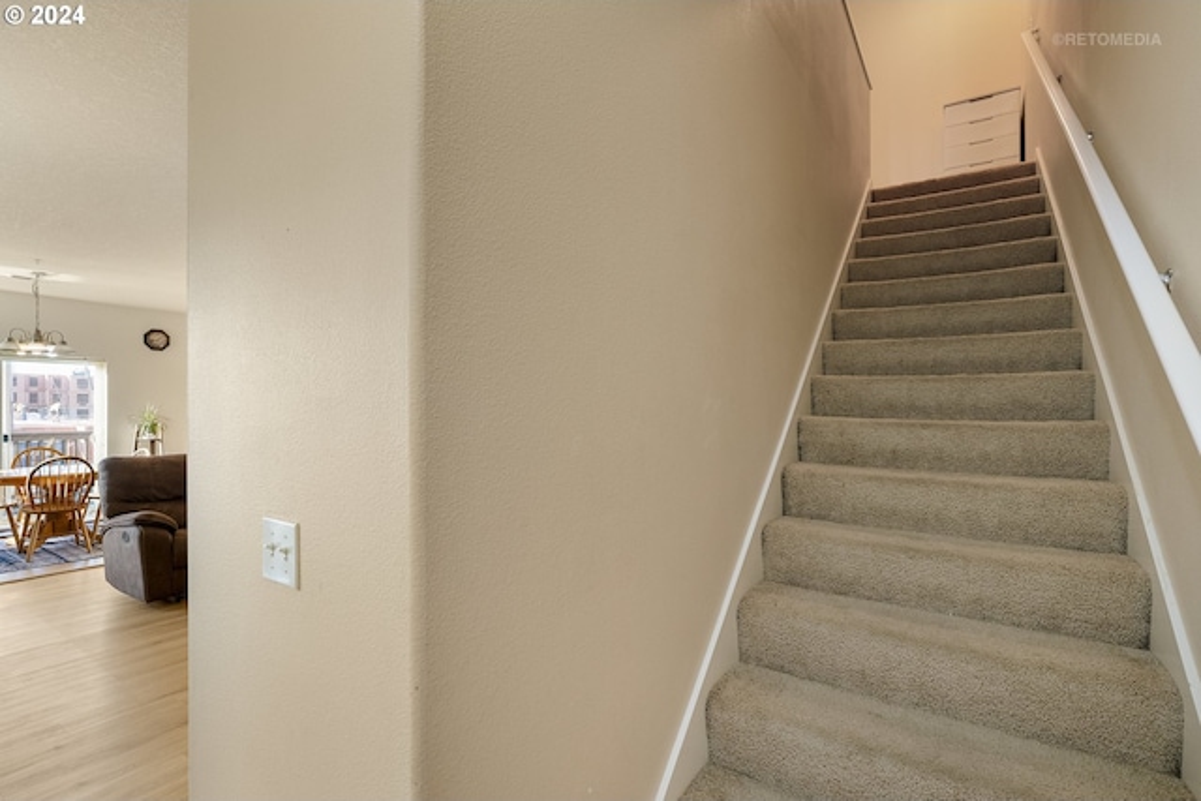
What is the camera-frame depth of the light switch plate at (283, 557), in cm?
92.5
